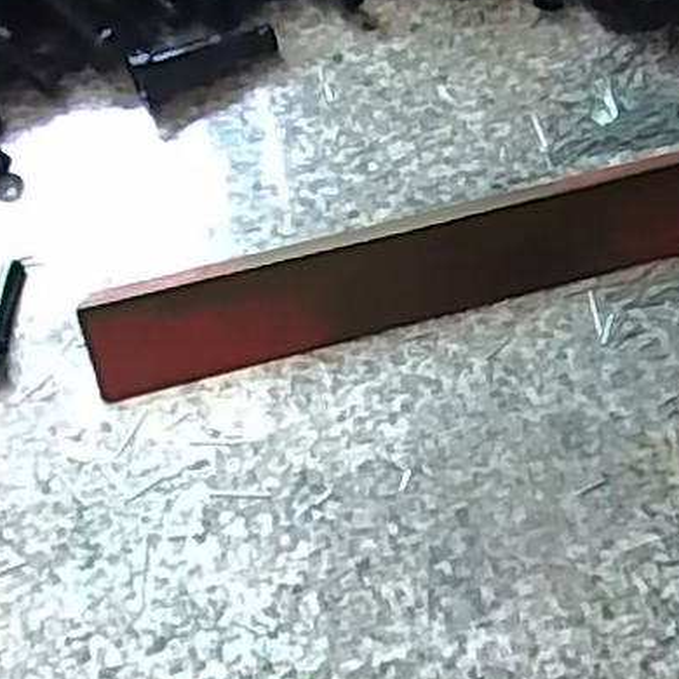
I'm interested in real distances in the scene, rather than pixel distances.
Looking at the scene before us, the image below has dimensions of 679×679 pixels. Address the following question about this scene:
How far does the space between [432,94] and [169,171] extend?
0.121m

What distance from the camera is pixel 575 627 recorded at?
0.342 m

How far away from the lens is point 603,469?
370 millimetres

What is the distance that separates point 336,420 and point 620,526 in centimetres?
10.7

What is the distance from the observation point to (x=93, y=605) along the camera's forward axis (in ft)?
1.208

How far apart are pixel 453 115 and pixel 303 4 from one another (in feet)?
0.347

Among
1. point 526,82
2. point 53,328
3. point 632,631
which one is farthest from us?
point 526,82

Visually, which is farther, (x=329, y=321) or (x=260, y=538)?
(x=329, y=321)

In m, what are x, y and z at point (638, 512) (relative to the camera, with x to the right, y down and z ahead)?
(0.102, 0.059, 0.360)

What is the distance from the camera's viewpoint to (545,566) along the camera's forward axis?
1.162ft

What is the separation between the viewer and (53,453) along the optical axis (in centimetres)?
40.1

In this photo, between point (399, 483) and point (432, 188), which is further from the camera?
point (432, 188)

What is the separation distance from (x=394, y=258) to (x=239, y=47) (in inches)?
5.77

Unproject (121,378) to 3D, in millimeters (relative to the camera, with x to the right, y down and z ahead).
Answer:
(-79, 14, 408)

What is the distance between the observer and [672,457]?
369 millimetres

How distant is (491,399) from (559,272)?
62 millimetres

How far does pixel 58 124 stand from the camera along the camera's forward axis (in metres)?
0.498

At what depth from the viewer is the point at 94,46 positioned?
0.492m

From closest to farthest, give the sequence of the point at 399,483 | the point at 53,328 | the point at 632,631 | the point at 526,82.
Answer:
the point at 632,631
the point at 399,483
the point at 53,328
the point at 526,82

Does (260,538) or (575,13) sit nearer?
(260,538)

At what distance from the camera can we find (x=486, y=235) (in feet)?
1.354

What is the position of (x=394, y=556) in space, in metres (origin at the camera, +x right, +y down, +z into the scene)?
(0.019, 0.072, 0.363)

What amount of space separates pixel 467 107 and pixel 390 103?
35mm
